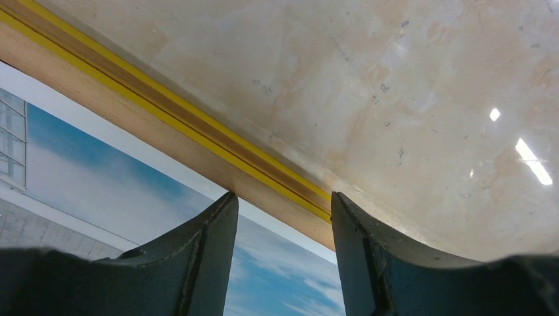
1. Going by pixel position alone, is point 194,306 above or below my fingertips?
Point 194,306 appears below the fingertips in the frame.
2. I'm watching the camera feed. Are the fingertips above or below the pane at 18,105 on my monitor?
The fingertips appear below the pane at 18,105 in the photo.
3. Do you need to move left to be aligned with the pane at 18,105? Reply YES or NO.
YES
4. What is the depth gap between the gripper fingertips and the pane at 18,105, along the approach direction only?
25 millimeters in the pointing direction.
